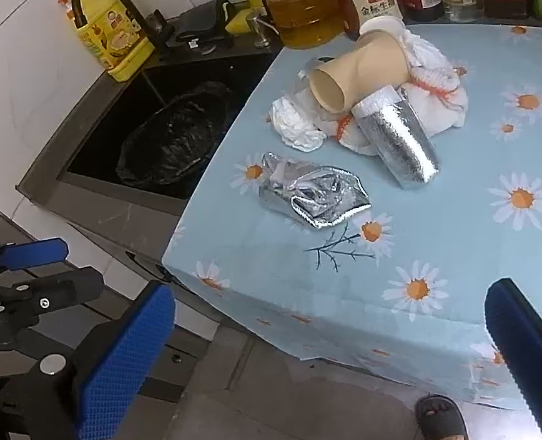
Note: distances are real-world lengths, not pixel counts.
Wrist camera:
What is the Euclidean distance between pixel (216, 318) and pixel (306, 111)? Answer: 108.9 cm
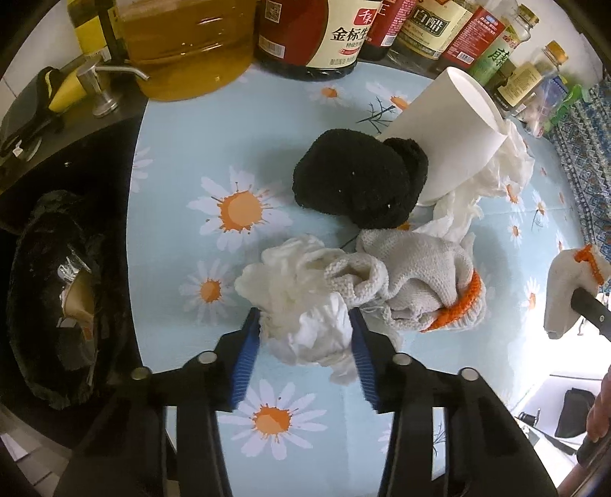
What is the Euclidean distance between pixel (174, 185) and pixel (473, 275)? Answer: 19.5 cm
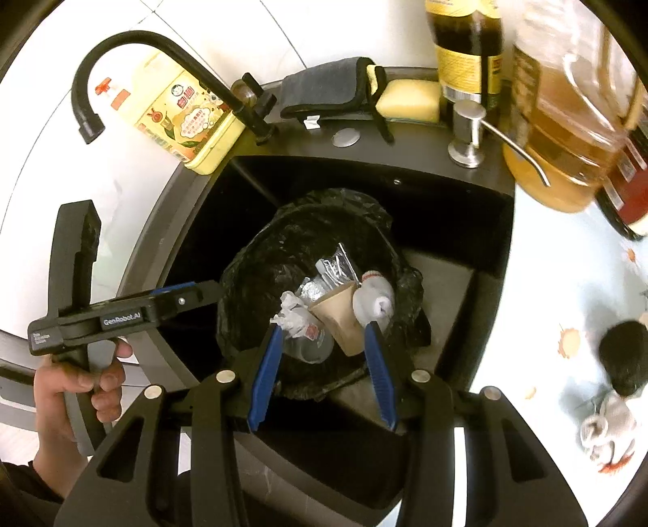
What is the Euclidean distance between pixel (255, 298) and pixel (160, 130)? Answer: 30.1 cm
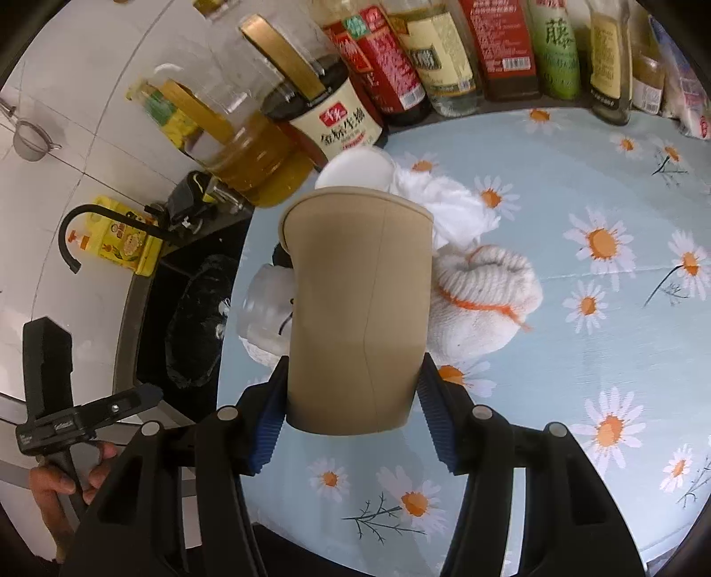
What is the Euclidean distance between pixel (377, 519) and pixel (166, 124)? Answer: 51.0 cm
